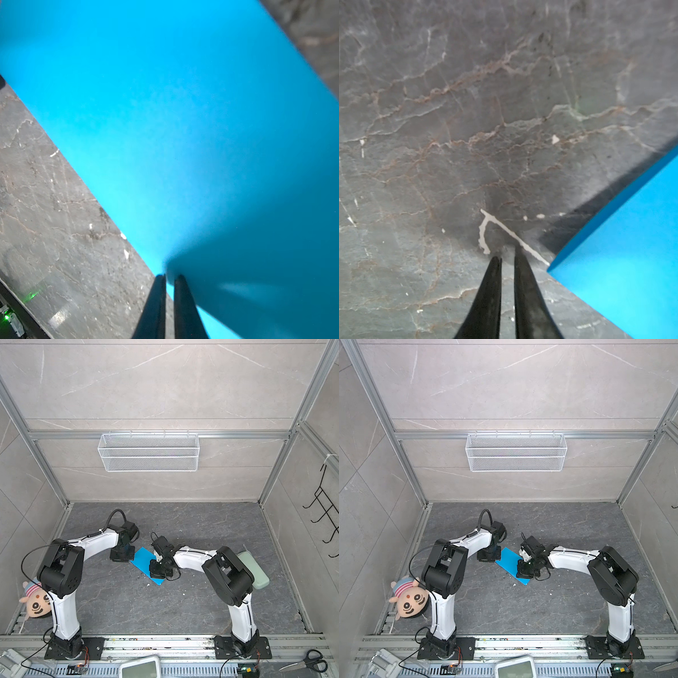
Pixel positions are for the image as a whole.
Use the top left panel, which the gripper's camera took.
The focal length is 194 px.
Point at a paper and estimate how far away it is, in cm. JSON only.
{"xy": [175, 120], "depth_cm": 6.7}
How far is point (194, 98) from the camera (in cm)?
6.2
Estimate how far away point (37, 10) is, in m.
0.081
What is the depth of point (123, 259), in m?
0.115
